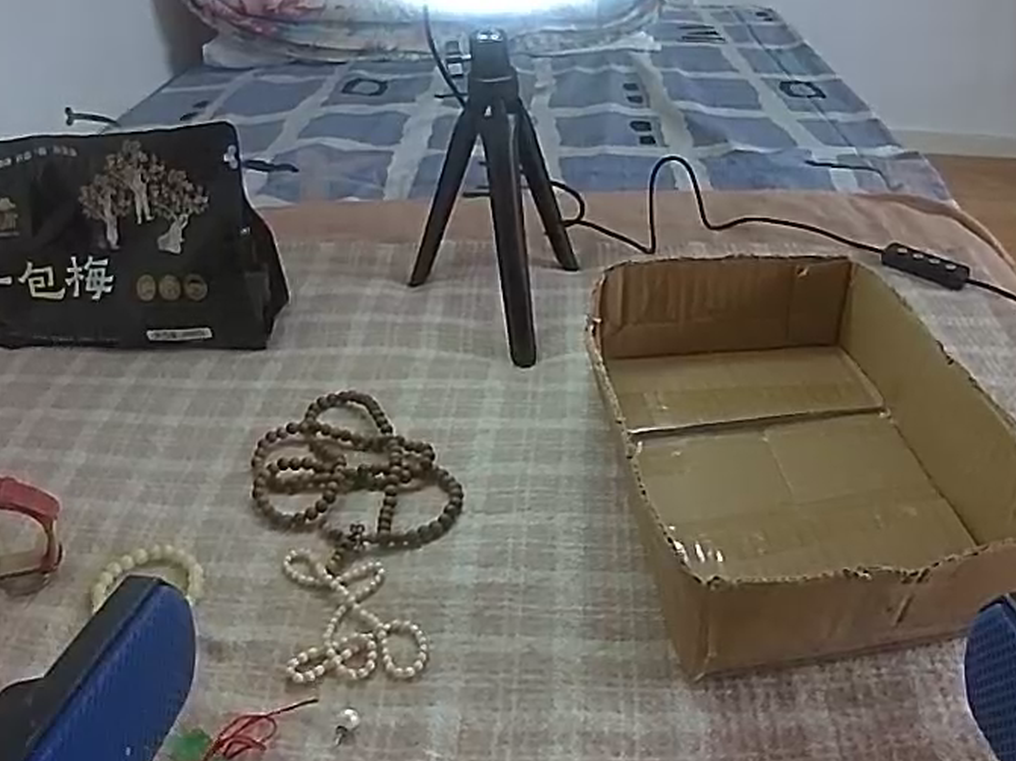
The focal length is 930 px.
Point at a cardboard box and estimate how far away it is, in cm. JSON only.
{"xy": [830, 487], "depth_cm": 45.2}
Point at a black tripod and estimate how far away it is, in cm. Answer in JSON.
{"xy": [492, 126], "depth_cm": 57.1}
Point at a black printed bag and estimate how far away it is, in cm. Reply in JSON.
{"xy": [123, 235], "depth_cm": 56.3}
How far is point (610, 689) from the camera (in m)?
0.353
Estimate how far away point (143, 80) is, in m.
1.244
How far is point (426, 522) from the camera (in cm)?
44.3
